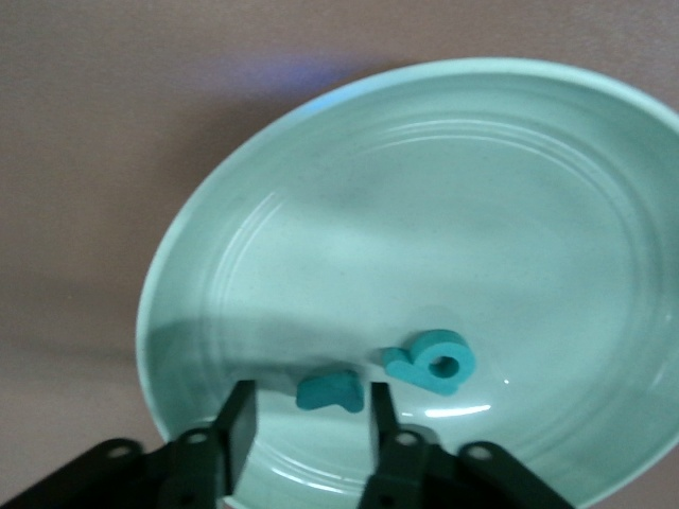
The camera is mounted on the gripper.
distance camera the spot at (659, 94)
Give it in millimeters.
127 mm

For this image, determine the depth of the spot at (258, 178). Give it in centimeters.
11.6 cm

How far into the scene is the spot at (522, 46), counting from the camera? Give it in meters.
0.119 m

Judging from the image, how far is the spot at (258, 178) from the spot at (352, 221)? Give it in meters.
0.034 m

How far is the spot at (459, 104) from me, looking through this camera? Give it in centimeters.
11.2 cm

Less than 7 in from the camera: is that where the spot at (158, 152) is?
yes

